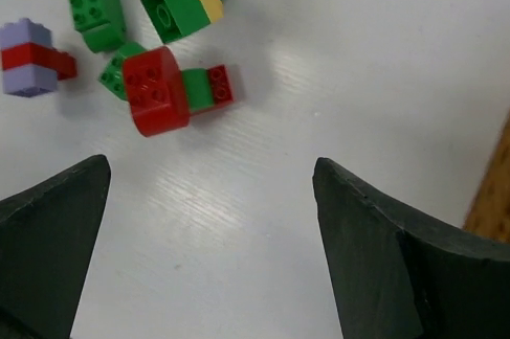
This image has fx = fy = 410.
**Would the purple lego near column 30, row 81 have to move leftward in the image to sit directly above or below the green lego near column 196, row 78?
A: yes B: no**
B

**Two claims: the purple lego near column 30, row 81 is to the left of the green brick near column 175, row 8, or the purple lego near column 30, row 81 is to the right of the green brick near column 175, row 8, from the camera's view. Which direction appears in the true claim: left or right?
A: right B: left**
B

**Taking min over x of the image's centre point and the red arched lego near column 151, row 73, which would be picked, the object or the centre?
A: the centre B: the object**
B

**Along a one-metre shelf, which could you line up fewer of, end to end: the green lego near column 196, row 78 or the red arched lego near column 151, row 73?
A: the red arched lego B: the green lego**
A

